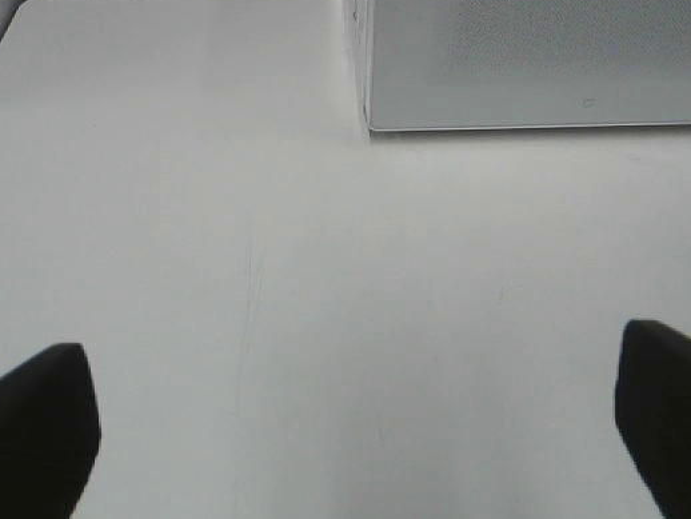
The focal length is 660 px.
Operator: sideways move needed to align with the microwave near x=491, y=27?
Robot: 10.0 cm to the right.
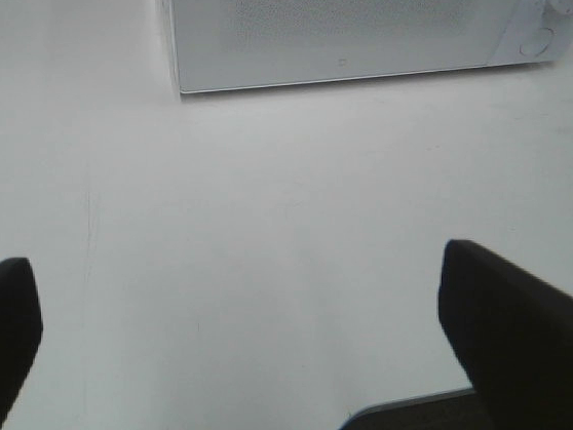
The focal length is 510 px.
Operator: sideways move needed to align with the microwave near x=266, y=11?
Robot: 2.9 cm to the right.
